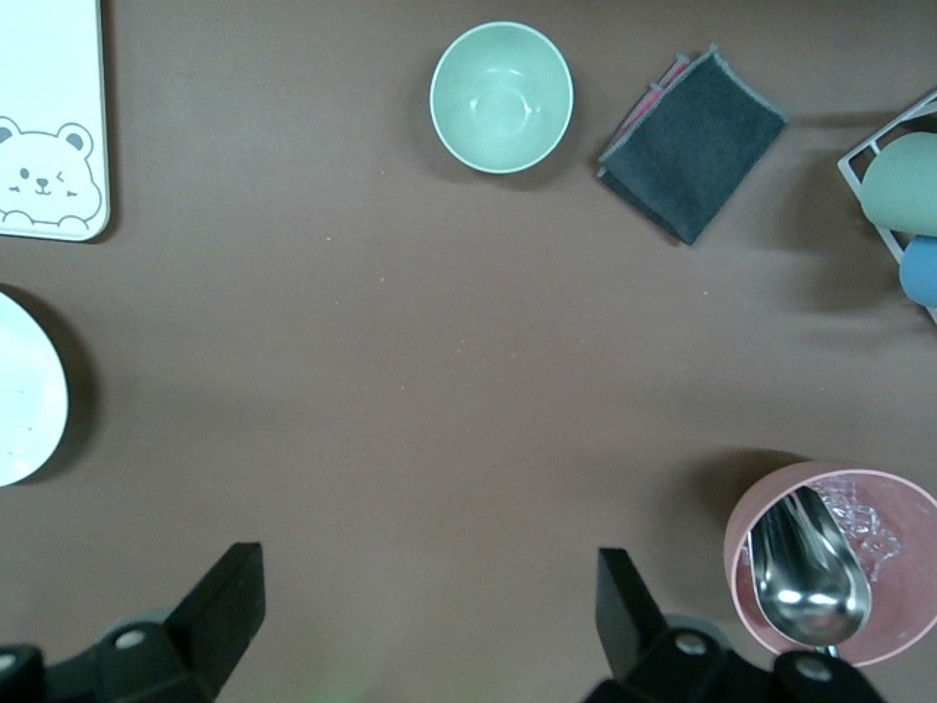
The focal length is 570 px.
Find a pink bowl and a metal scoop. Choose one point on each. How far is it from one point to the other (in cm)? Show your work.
Pink bowl: pixel (902, 615), depth ≈ 53.8 cm
Metal scoop: pixel (811, 585), depth ≈ 52.9 cm
Offset across the image ≈ 9.7 cm
Depth offset = 53.8 − 52.9 = 0.9 cm
Total distance = √(offset across the image² + depth offset²) = √(9.7² + 0.9²) = 9.7 cm
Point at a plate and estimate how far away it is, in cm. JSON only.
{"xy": [34, 391], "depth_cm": 59.2}
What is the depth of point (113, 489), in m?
0.62
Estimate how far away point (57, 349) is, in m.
0.59
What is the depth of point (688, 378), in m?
0.57
